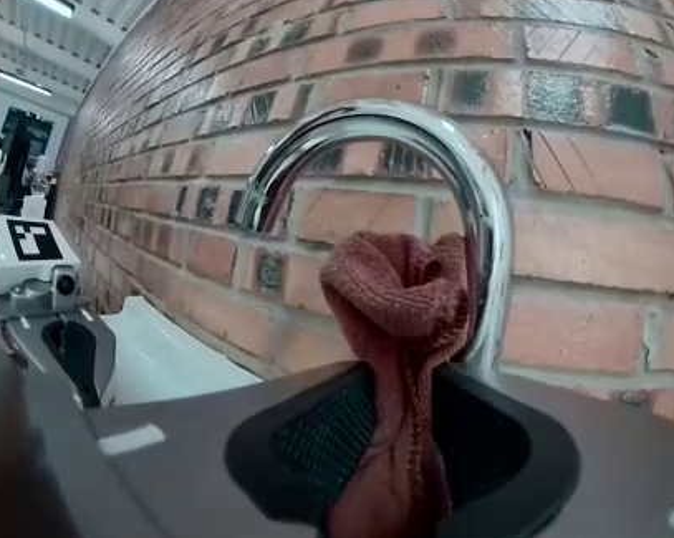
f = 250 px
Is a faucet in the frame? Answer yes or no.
yes
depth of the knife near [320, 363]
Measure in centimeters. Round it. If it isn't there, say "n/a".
n/a
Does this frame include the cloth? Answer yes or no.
yes
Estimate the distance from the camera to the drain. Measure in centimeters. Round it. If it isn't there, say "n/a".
n/a
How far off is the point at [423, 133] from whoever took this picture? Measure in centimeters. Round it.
10 centimetres
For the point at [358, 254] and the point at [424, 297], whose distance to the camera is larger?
the point at [358, 254]
